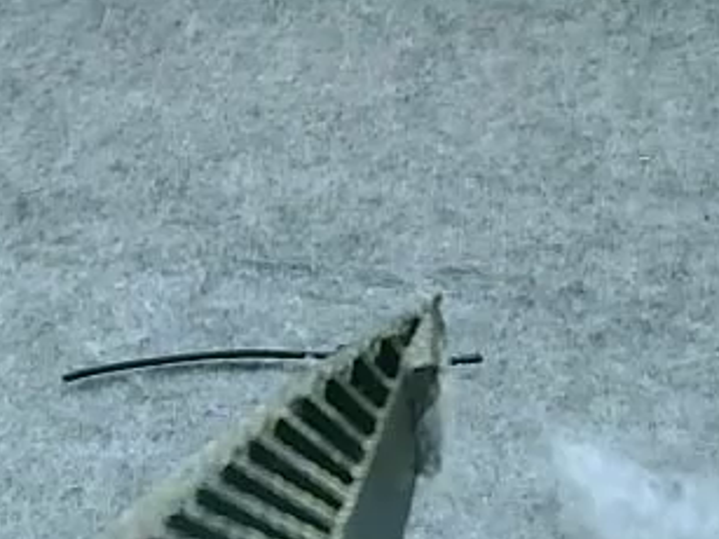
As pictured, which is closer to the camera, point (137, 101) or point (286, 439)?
point (286, 439)

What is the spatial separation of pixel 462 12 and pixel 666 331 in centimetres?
11.4

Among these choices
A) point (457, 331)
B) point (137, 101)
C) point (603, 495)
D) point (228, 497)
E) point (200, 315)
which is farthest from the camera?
point (137, 101)

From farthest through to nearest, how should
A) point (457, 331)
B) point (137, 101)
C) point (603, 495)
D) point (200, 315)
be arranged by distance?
point (137, 101) → point (200, 315) → point (457, 331) → point (603, 495)

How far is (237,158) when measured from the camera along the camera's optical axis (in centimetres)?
30.5

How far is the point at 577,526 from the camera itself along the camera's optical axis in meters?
0.237

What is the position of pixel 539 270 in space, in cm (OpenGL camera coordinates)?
(4.5, 0.0, -26.4)

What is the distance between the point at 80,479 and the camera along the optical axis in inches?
10.90

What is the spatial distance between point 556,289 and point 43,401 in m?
0.136

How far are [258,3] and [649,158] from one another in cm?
13.3

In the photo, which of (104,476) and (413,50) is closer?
(104,476)

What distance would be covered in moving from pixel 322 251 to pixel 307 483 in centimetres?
18.1

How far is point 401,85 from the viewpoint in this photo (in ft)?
0.984

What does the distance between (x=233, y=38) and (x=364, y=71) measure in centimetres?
4.6

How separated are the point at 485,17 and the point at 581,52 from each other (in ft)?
0.104

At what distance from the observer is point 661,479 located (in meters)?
0.236

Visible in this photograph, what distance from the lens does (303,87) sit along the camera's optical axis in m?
0.309

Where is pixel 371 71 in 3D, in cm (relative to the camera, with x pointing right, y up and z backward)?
(0.3, 5.7, -30.5)

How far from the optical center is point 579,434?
0.245 metres

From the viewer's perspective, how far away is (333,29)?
31.5 centimetres

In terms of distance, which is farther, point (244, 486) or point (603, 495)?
point (603, 495)

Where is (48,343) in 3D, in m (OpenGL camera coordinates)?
(-0.083, -0.019, -0.297)

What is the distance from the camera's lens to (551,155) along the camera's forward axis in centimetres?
27.7
